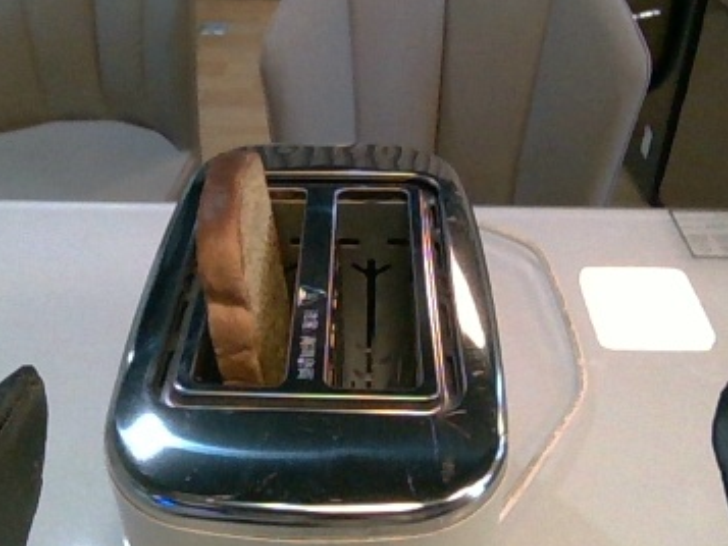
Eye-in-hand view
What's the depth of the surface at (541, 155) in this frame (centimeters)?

Looks like 113.8 cm.

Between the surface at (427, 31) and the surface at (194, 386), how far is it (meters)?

~0.882 m

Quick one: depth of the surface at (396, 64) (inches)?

Its depth is about 43.5 in.

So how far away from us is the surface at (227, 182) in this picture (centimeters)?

I'd estimate 36.5 cm.

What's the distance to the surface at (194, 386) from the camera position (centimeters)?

Estimated at 31.4 cm.

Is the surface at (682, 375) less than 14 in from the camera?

No

